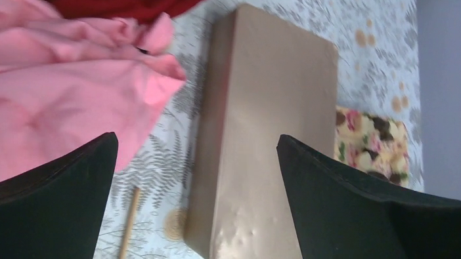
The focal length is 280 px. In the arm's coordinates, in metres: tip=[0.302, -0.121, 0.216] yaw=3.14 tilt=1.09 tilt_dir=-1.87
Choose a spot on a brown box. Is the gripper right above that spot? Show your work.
Brown box: pixel (270, 88)
Going straight down, the gripper lands at: (126, 142)
Offset right in the image ≈ 0.181 m
Offset up in the image ≈ 0.070 m
Image right, in the arm's axes = (cos(yaw), sin(yaw)) = (cos(3.14), sin(3.14)) = (-1.000, 0.002)
Image up, in the arm's axes = (-sin(yaw), cos(yaw)) = (-0.002, -1.000)
Move = offset right × image right + offset up × image up = 0.181 × (-1.000, 0.002) + 0.070 × (-0.002, -1.000) = (-0.181, -0.070) m
Goal = tip + move = (0.302, -0.121) + (-0.181, -0.070) = (0.121, -0.191) m
Length of the move = √((-0.181)² + (-0.070)²) = 0.194 m
Lined up (within 0.02 m)? 0.194 ≥ 0.02, so no
